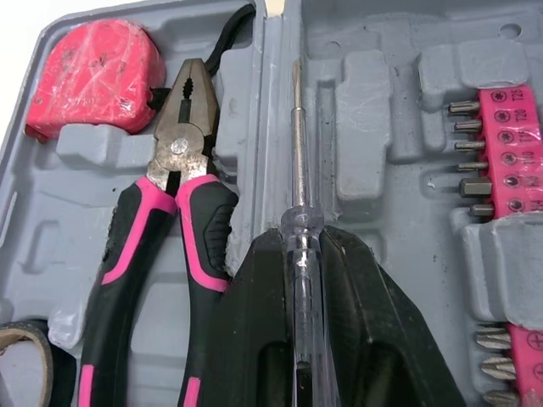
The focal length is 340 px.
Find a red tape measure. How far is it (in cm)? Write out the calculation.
Position in the image: (97, 71)
Endpoints: (38, 85), (165, 72)
Span in the image = √((165 - 38)² + (85 - 72)²) = 128 px
True span ≈ 6.0 cm
Distance from the camera = focal length · true span / span in the image = 340 · 6.0 / 128 = 15.9 cm
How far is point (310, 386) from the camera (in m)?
0.079
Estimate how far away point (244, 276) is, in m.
0.073
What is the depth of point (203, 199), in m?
0.120
